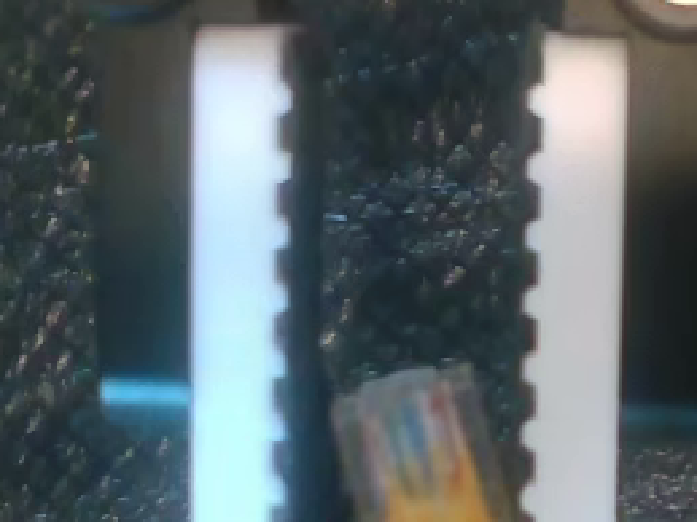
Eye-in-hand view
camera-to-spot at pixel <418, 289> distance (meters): 0.464
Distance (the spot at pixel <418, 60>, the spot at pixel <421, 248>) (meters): 0.055
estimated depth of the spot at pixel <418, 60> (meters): 0.478
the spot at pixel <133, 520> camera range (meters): 0.467
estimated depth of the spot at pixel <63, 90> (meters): 0.494
